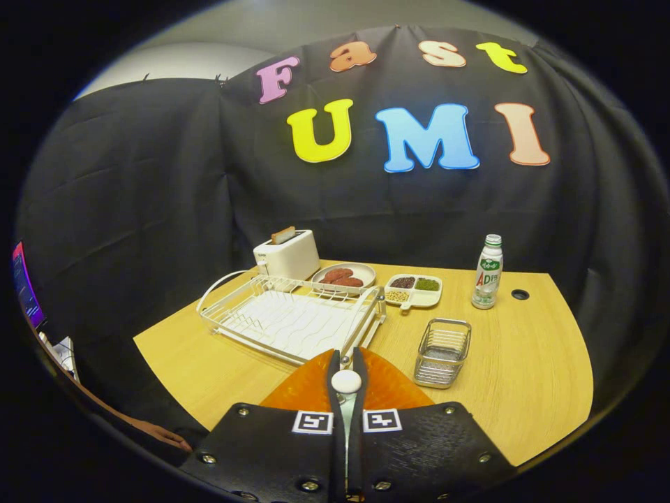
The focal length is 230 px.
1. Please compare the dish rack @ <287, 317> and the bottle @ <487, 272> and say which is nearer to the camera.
the bottle
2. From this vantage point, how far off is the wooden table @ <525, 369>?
approx. 237 mm
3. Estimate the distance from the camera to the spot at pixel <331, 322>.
approx. 496 mm
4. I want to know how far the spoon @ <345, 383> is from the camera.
approx. 93 mm
